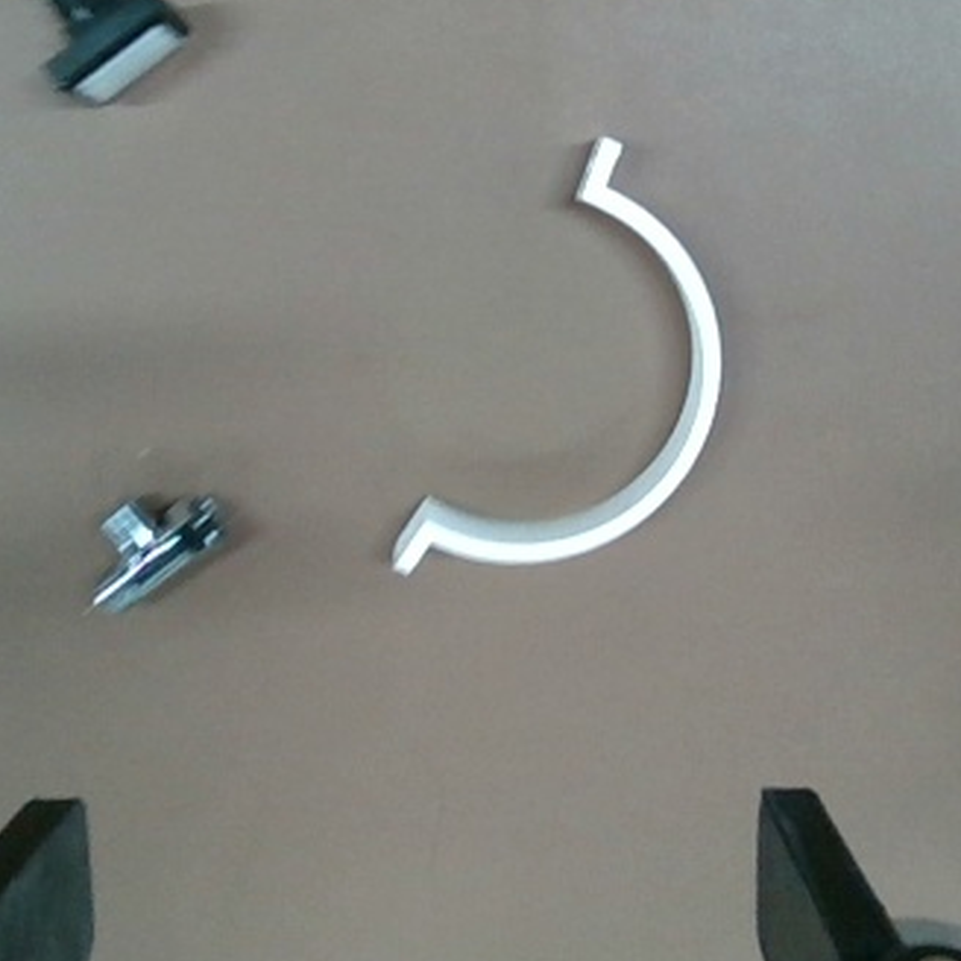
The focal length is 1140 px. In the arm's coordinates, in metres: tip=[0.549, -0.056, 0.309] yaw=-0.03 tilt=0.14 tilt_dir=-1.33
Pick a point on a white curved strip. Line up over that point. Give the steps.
White curved strip: at (455, 531)
Spot straight below the gripper: (447, 376)
Gap right in the picture: about 0.002 m
Gap up in the picture: about -0.062 m
Picture right, in the arm's axes = (cos(yaw), sin(yaw)) = (cos(-0.03), sin(-0.03)) = (1.000, -0.030)
Picture up, in the arm's axes = (-sin(yaw), cos(yaw)) = (0.030, 1.000)
Move = gap right * picture right + gap up * picture up = 0.002 * (1.000, -0.030) + (-0.062) * (0.030, 1.000) = (0.000, -0.062) m
Target = tip + move = (0.549, -0.056) + (0.000, -0.062) = (0.549, -0.118) m
Length of the move = sqrt(0.000^2 + (-0.062)^2) = 0.062 m
Already lined up (within 0.02 m)? 0.062 >= 0.02, so no
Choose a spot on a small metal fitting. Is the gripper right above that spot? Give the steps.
Small metal fitting: at (156, 546)
Spot straight below the gripper: (447, 376)
Gap right in the picture: about -0.121 m
Gap up in the picture: about -0.064 m
Picture right, in the arm's axes = (cos(yaw), sin(yaw)) = (cos(-0.03), sin(-0.03)) = (1.000, -0.030)
Picture up, in the arm's axes = (-sin(yaw), cos(yaw)) = (0.030, 1.000)
Move = gap right * picture right + gap up * picture up = -0.121 * (1.000, -0.030) + (-0.064) * (0.030, 1.000) = (-0.123, -0.060) m
Target = tip + move = (0.549, -0.056) + (-0.123, -0.060) = (0.426, -0.116) m
Length of the move = sqrt((-0.123)^2 + (-0.060)^2) = 0.137 m
Lined up (within 0.02 m)? 0.137 >= 0.02, so no
